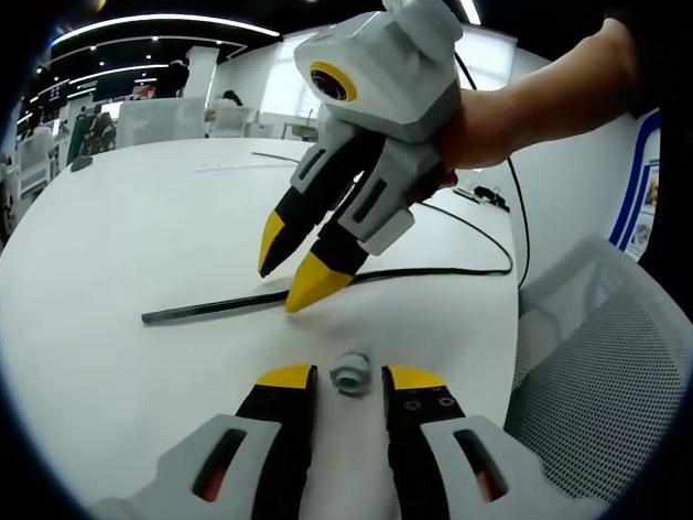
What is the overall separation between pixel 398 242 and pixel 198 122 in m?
1.14

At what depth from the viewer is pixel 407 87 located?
0.07 meters

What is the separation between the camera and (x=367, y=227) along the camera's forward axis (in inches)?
4.76

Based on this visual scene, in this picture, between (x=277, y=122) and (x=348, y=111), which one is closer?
(x=348, y=111)

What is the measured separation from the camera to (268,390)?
0.08 meters

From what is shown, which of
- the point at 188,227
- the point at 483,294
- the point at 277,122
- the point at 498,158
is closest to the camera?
the point at 498,158

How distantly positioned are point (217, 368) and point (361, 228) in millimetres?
113

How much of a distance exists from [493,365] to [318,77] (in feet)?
0.78

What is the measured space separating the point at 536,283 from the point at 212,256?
1.433 feet

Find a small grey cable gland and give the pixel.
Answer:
(352, 372)

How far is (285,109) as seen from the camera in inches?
134.31

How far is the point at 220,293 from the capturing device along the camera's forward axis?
0.15 meters

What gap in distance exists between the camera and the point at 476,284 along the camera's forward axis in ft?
0.91

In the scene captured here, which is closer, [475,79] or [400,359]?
[400,359]

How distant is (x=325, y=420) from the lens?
101mm

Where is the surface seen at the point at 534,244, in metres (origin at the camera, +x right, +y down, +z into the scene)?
(1.890, -0.164, 1.772)

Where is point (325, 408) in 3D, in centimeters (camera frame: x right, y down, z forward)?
(-1.1, 8.0, 10.7)

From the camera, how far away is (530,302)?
0.28m
